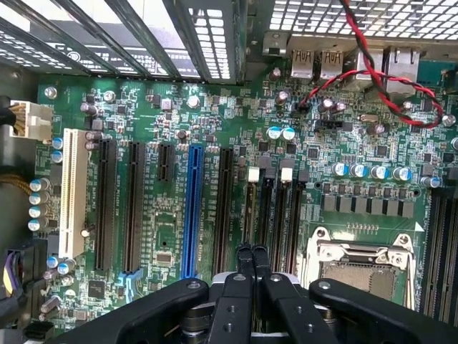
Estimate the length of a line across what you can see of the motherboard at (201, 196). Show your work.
Real size ≈ 26.7 cm
Edge pixels: (37, 204), (436, 186)
Size in the image = √((436 − 37)² + (204 − 186)²) = 399 px
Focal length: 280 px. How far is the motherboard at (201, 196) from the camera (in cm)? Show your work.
Depth = focal length × real size ÷ size in the image = 280 × 26.7 ÷ 399 = 18.7 cm
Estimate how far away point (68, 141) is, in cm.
18.0
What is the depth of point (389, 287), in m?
0.190
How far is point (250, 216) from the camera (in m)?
0.191
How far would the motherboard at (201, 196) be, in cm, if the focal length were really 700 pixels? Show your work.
Depth = focal length × real size ÷ size in the image = 700 × 26.7 ÷ 399 = 46.8 cm
